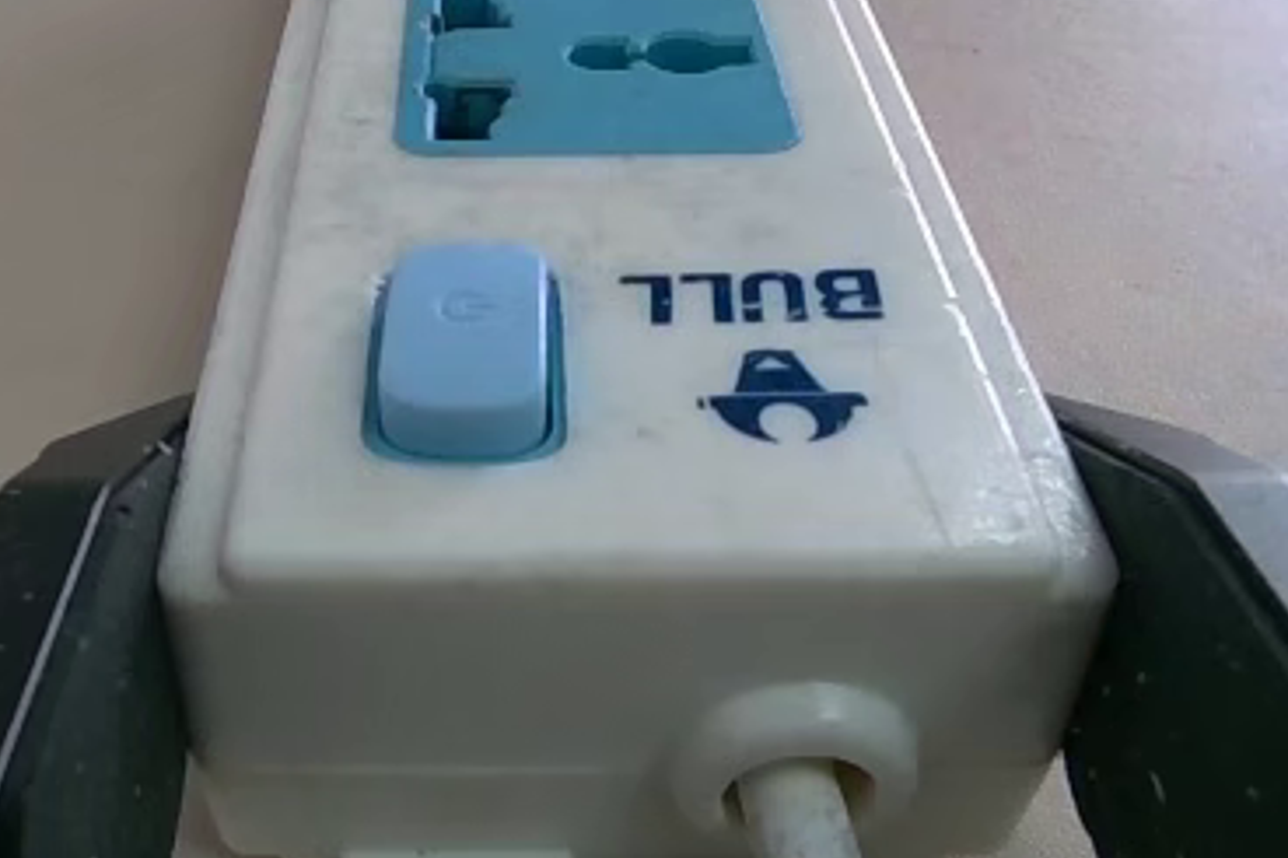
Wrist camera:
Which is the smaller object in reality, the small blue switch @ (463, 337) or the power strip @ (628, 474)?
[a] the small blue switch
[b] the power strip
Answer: a
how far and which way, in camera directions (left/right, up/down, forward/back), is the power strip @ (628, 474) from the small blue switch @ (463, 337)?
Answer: 1.0 centimeters right, 0.8 centimeters down, 0.5 centimeters back
